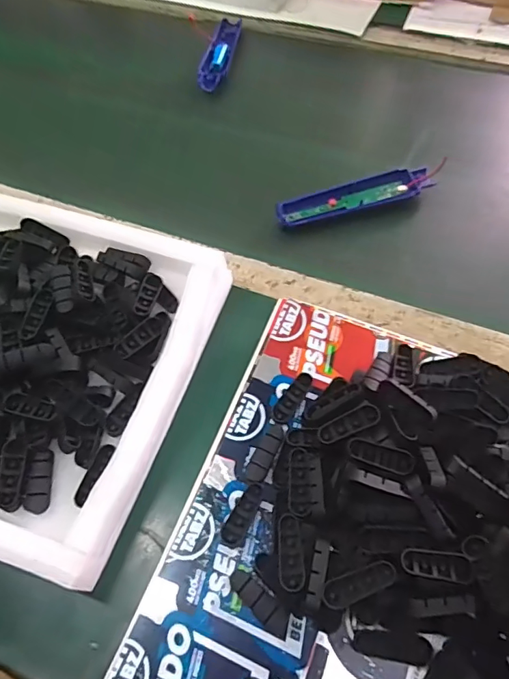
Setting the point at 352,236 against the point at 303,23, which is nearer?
the point at 352,236

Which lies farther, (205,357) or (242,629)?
(205,357)

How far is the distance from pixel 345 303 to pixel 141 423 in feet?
0.733

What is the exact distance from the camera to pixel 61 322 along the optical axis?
0.398 metres

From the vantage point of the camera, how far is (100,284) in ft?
1.387

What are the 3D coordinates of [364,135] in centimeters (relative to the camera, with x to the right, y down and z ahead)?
(15.2, -28.3, 65.3)

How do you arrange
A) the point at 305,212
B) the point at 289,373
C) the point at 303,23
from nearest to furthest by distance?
the point at 289,373, the point at 305,212, the point at 303,23

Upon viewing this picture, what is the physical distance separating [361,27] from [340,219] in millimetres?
367

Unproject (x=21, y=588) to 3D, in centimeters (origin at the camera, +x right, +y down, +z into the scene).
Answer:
(-17.3, 18.5, 35.0)

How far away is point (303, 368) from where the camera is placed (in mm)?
407

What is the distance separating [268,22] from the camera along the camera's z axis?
0.678m

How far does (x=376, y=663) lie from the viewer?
0.999ft

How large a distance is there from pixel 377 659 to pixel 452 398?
187 millimetres

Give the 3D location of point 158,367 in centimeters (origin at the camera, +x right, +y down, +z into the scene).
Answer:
(-7.7, 2.2, 37.8)

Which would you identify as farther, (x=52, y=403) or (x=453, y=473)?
(x=52, y=403)

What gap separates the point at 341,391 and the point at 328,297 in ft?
0.391

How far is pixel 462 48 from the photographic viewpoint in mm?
659

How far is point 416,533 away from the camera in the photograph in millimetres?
312

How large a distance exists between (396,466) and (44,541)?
0.821 feet

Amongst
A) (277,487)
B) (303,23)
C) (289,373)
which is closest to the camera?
(277,487)

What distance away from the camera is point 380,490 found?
1.047ft

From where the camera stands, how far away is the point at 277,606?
319 millimetres

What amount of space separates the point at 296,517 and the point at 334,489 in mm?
34
